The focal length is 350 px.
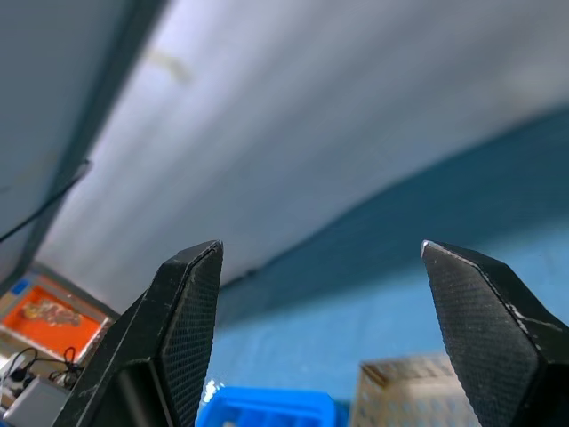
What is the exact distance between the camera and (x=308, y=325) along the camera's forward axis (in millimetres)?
493

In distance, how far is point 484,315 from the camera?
7.4 cm

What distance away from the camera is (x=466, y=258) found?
0.274ft

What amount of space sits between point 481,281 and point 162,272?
70mm

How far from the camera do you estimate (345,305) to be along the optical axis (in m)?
0.46

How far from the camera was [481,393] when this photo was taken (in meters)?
0.08

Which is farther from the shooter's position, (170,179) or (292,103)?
(170,179)

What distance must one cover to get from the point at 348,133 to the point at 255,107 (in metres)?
0.14

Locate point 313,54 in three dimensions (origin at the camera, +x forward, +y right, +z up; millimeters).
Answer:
(442, 38, 207)

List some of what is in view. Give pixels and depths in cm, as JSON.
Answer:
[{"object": "pale wall", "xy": [356, 107], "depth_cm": 47.5}]

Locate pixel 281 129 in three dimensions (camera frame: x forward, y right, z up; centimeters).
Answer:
(53.2, -0.4, 13.3)

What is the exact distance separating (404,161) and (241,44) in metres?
0.28

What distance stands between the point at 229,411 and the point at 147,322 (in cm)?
42.2

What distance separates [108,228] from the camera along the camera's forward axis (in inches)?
33.71

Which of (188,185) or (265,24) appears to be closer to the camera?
(265,24)

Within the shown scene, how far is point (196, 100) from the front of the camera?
21.23 inches

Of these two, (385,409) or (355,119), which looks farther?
(355,119)

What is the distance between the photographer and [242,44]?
45.9 centimetres
